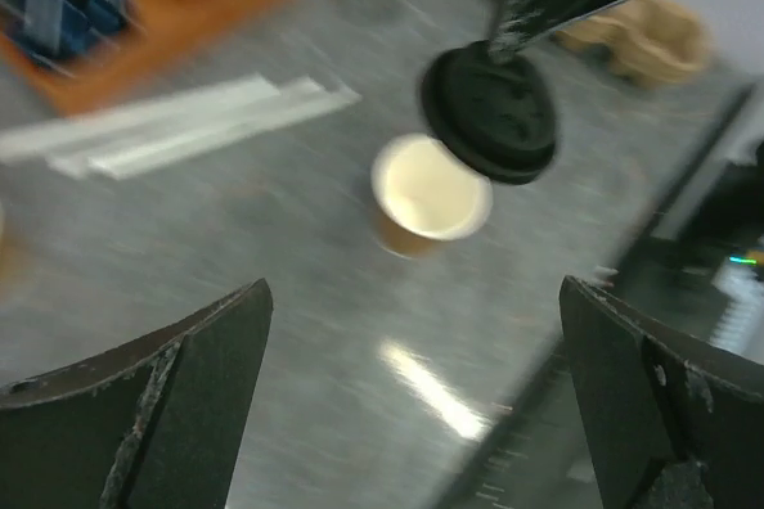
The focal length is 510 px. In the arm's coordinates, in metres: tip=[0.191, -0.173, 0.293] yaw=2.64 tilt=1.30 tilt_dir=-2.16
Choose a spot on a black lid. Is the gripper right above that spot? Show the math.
Black lid: pixel (490, 111)
Where the gripper would land: (316, 388)
Gap right in the picture ≈ 0.056 m
Gap up in the picture ≈ 0.113 m
Picture right, in the arm's axes = (cos(yaw), sin(yaw)) = (cos(2.64), sin(2.64)) = (-0.877, 0.481)
Picture up, in the arm's axes = (-sin(yaw), cos(yaw)) = (-0.481, -0.877)
Move = gap right · picture right + gap up · picture up = 0.056 · (-0.877, 0.481) + 0.113 · (-0.481, -0.877) = (-0.103, -0.072) m
Goal = tip + move = (0.191, -0.173) + (-0.103, -0.072) = (0.088, -0.245) m
Length of the move = √((-0.103)² + (-0.072)²) = 0.126 m
Lined up (within 0.02 m)? 0.126 ≥ 0.02, so no
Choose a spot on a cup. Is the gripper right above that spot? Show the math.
Cup: pixel (432, 199)
Where the gripper would land: (316, 388)
Gap right in the picture ≈ 0.083 m
Gap up in the picture ≈ 0.153 m
Picture right, in the arm's axes = (cos(yaw), sin(yaw)) = (cos(2.64), sin(2.64)) = (-0.877, 0.481)
Picture up, in the arm's axes = (-sin(yaw), cos(yaw)) = (-0.481, -0.877)
Move = gap right · picture right + gap up · picture up = 0.083 · (-0.877, 0.481) + 0.153 · (-0.481, -0.877) = (-0.146, -0.094) m
Goal = tip + move = (0.191, -0.173) + (-0.146, -0.094) = (0.045, -0.267) m
Length of the move = √((-0.146)² + (-0.094)²) = 0.174 m
Lined up (within 0.02 m)? 0.174 ≥ 0.02, so no
